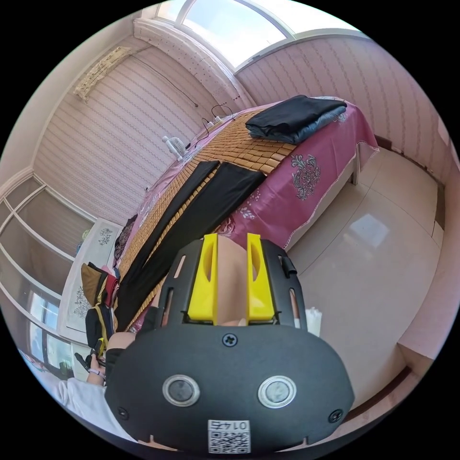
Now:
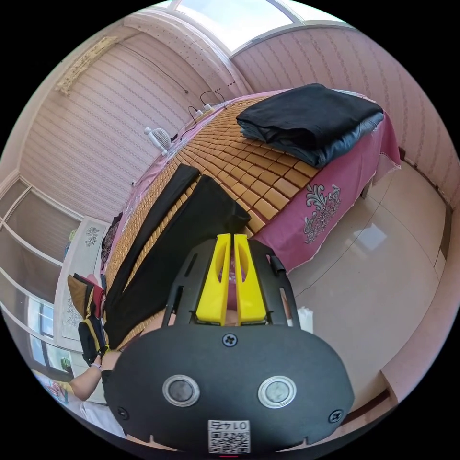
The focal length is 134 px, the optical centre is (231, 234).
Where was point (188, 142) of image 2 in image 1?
[203, 147]
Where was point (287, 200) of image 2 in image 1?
[279, 162]
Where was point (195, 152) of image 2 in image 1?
[212, 152]
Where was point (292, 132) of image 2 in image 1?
[278, 126]
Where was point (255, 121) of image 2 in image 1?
[258, 124]
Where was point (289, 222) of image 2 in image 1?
[282, 175]
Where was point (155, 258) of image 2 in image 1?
[183, 222]
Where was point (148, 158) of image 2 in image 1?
[162, 166]
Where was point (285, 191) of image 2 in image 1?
[277, 158]
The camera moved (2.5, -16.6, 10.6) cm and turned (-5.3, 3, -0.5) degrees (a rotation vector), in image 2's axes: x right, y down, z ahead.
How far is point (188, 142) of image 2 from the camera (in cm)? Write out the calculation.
In image 1: (203, 147)
Lens distortion: too large to triangulate
Depth by eye ≈ 76.6 cm
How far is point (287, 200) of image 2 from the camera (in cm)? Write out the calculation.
In image 1: (279, 162)
Lens distortion: too large to triangulate
Depth by eye ≈ 19.6 cm
